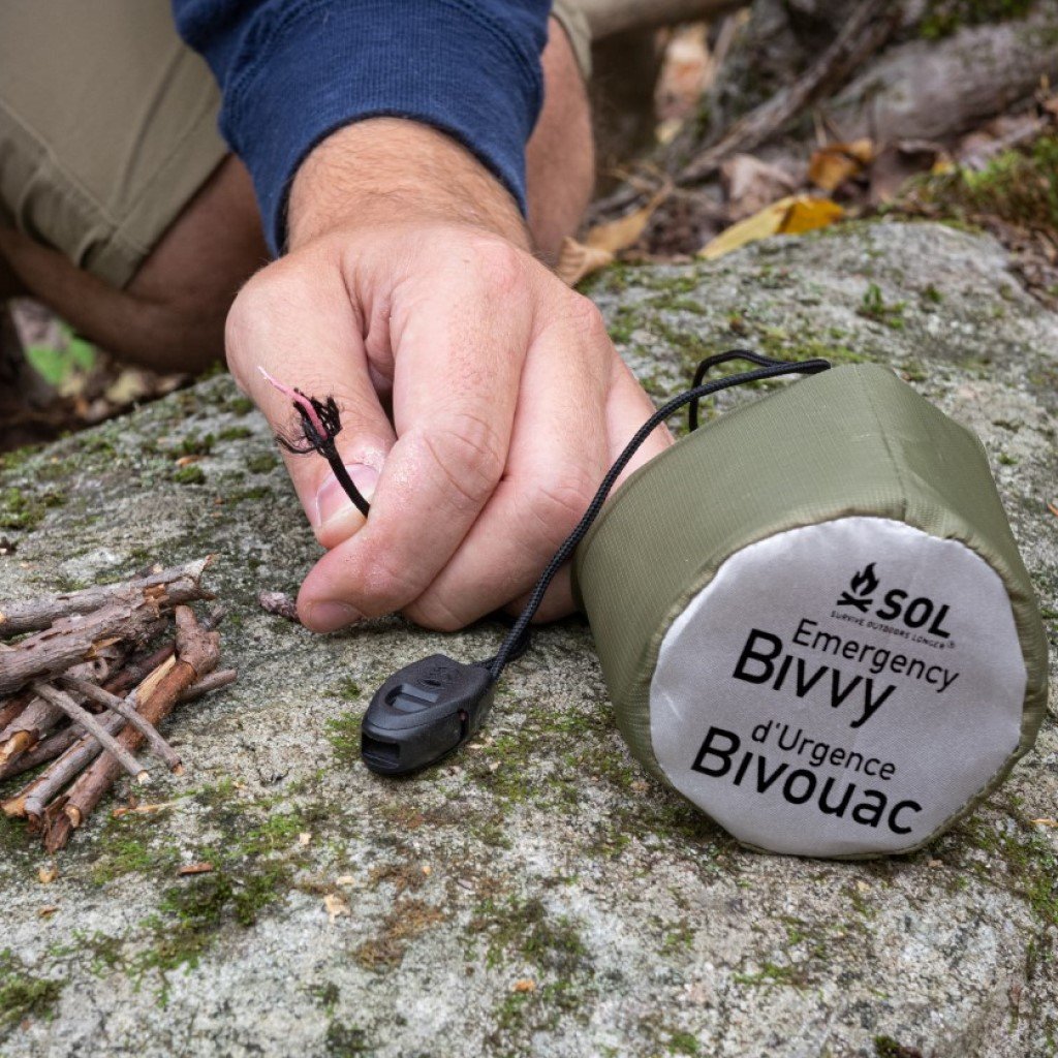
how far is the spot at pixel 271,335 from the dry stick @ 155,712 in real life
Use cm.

10.3

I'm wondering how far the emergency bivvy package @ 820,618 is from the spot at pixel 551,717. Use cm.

8.2

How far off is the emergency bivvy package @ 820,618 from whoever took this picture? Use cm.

35.5

